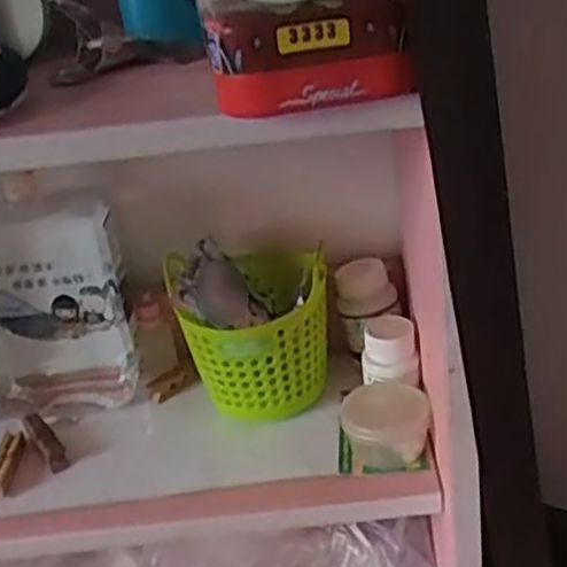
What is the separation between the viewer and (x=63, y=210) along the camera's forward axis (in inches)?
22.79

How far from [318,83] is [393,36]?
0.036 m

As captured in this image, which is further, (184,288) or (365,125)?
(184,288)

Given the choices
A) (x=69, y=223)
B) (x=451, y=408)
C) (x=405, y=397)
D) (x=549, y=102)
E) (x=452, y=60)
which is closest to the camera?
(x=452, y=60)

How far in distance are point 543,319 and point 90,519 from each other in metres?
0.448

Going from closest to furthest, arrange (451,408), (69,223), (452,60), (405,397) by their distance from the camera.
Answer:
1. (452,60)
2. (451,408)
3. (405,397)
4. (69,223)

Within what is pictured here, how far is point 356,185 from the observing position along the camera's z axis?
22.58 inches

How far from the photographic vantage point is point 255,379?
54.7cm

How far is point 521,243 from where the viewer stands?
709mm

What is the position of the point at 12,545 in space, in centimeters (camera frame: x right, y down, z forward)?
(-16.3, 15.8, 51.7)

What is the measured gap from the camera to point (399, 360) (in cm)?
53.9

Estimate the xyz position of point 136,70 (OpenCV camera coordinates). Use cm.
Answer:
(-8.0, -11.6, 45.9)

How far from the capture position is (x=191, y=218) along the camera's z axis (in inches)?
25.22

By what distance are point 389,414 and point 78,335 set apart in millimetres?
246

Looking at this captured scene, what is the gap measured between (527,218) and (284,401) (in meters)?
0.274

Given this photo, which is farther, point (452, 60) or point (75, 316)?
point (75, 316)

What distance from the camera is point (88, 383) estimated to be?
2.063 feet

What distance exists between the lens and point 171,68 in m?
0.451

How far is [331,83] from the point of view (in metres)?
0.347

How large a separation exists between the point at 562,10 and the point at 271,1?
0.348 meters

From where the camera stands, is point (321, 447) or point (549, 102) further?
point (549, 102)

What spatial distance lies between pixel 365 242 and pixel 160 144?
27.1cm

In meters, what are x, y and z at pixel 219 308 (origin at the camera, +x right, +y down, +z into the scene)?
(-0.041, 0.016, 0.546)
